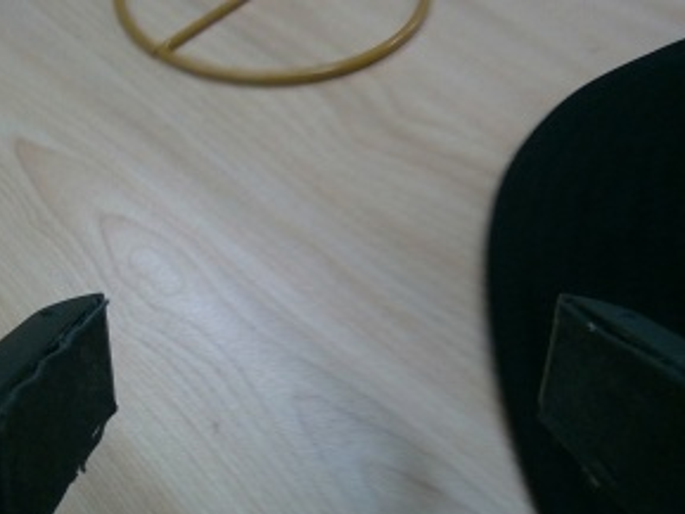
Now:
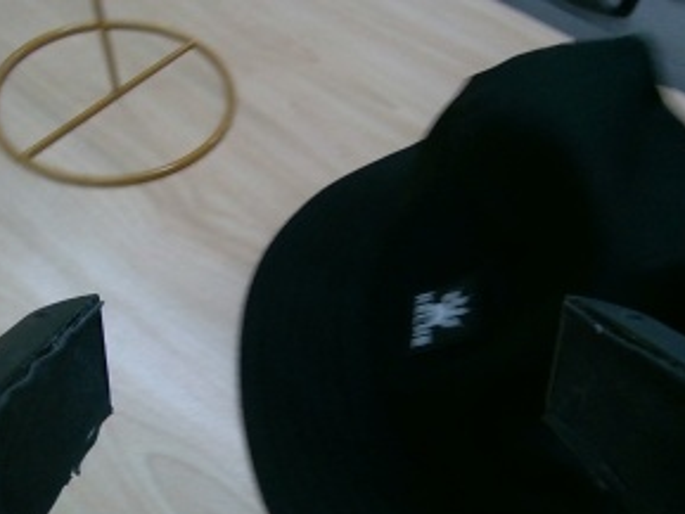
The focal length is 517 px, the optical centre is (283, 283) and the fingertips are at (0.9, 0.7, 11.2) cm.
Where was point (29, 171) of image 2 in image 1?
[169, 67]
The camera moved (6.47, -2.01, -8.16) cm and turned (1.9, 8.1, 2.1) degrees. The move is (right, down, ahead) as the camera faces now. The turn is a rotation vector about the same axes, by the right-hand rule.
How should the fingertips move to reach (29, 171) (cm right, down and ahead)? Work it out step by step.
Same point in image 1: (169, 67)
Lens distortion: small
Without the rotation = (169, 67) rotated by (-1.9, -8.1, -2.1) degrees = (84, 84)
Shift in y = 84 - 171 = -87 px
Pixels from centre = 84 - 283 = -199 px
Depth = (focal length * move down - pixels from centre * move ahead) / shift = (517 * (-2.01) - (-199) * (-8.16)) / (-87) = (-1039.17 - 1623.84) / (-87) = -2663.01 / (-87) = 30.6 cm
Right of the camera = (x - centre x) * depth / focal length = (29 - 283) * 30.6 / 517 = -15.0 cm
Down from the camera = (y - centre y) * depth / focal length = (171 - 283) * 30.6 / 517 = -6.6 cm
Offset = (right, down, depth) - fingertips = (-15.0, -6.6, 30.6) - (0.9, 0.7, 11.2) = (-15.9, -7.3, 19.4) cm
Between the fingers? no
